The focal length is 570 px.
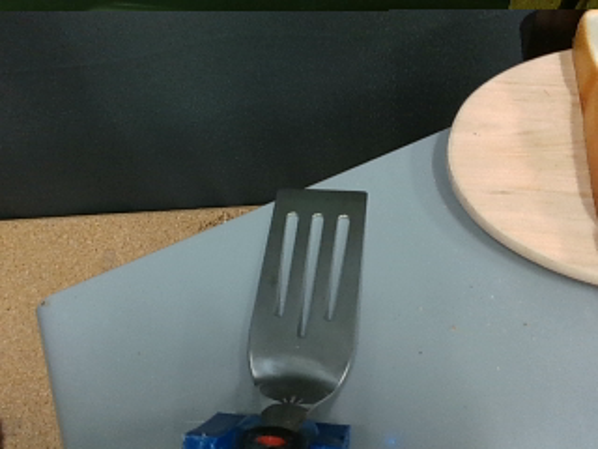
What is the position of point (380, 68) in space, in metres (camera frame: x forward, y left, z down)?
(0.412, -0.052, -0.112)

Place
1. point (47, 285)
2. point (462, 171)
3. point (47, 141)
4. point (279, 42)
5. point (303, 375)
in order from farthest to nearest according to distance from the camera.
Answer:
point (47, 285), point (47, 141), point (279, 42), point (462, 171), point (303, 375)

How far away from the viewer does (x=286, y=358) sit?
0.222 meters

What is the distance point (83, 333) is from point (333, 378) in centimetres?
10.9

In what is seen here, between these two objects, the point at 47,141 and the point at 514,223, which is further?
the point at 47,141

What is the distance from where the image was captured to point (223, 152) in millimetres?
492

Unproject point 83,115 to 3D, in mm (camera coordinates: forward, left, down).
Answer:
(450, 176, -85)

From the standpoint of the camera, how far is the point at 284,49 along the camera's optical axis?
15.65 inches

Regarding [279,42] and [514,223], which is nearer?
[514,223]

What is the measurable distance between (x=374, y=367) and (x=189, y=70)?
0.276 m

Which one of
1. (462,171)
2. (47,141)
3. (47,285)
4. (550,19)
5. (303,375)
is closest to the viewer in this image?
(303,375)

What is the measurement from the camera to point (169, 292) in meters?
0.246

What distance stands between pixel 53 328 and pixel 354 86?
274mm

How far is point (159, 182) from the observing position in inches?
20.80

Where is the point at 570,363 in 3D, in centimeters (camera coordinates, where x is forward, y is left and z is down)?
(21.4, -9.8, 5.2)

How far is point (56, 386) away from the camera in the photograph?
0.777 feet

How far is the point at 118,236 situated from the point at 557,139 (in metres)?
0.425

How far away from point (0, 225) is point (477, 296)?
1.667ft

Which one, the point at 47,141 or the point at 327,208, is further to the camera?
the point at 47,141

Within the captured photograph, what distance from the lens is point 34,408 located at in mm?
482

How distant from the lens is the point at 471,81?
0.423 meters

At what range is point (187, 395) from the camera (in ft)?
0.738
